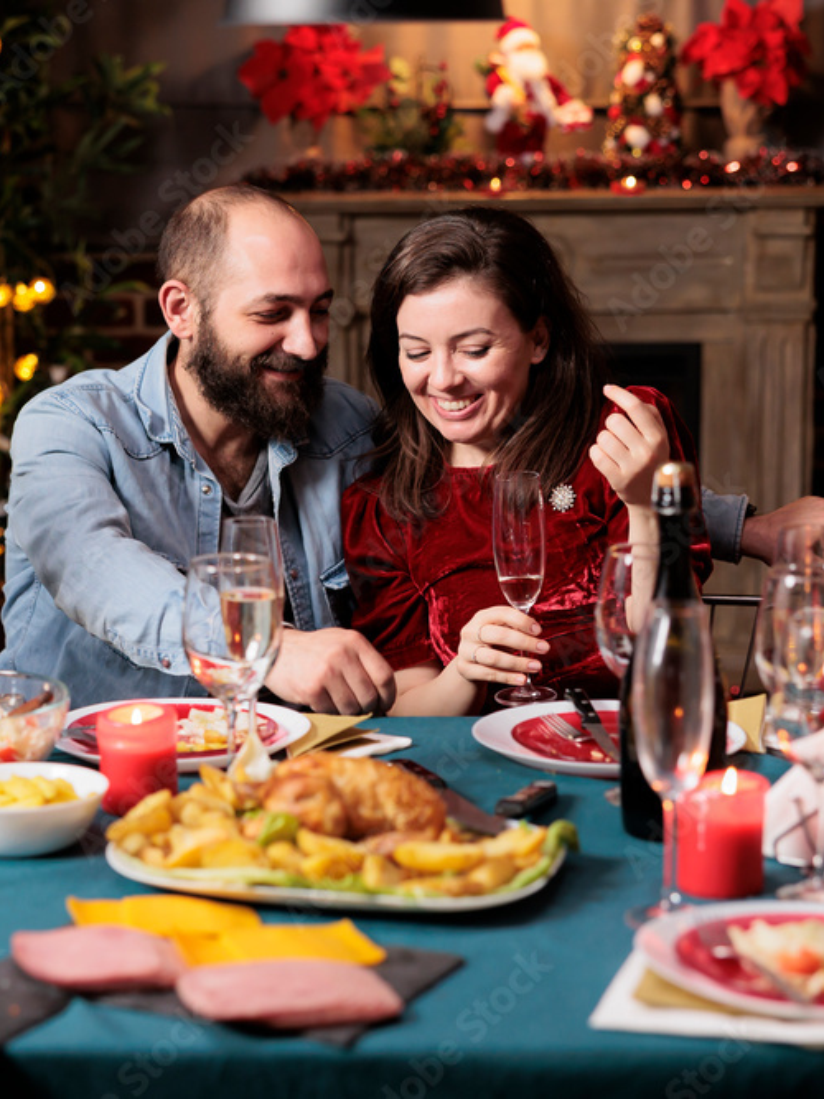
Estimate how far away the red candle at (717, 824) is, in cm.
119.9
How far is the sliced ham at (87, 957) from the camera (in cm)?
106.0
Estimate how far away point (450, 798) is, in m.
1.309
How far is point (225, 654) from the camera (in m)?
1.367
